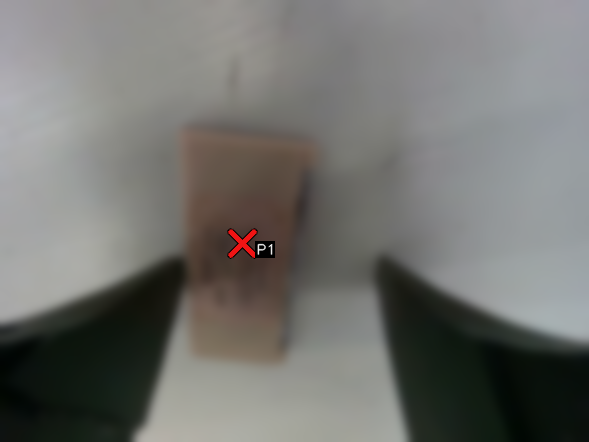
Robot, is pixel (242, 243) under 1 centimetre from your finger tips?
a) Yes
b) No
b
